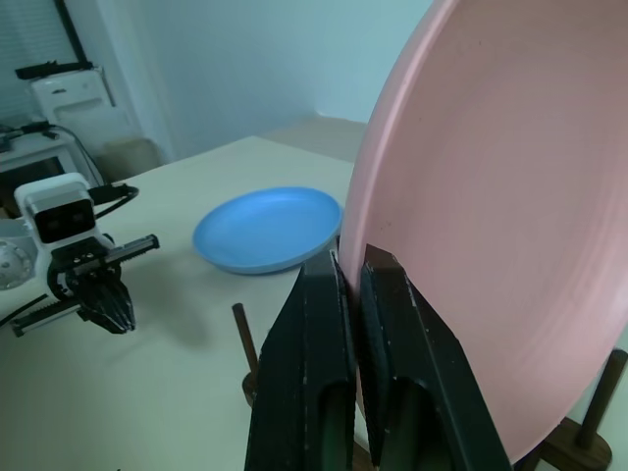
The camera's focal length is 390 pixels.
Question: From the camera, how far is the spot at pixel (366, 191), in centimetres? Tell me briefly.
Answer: Around 7.7cm.

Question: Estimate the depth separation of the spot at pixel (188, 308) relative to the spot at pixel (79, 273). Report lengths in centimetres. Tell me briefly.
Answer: by 11.9cm

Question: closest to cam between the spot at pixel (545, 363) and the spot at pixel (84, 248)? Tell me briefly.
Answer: Going with the spot at pixel (545, 363).

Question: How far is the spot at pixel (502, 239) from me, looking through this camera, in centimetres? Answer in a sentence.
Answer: The spot at pixel (502, 239) sits about 14.3cm away.

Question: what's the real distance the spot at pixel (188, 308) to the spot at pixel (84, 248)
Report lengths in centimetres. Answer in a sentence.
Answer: It's about 14.0cm.

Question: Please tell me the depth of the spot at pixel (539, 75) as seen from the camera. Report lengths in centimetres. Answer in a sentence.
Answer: The depth is 12.5cm.

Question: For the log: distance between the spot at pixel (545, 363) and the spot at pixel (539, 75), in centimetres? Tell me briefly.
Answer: Straight line: 12.3cm.

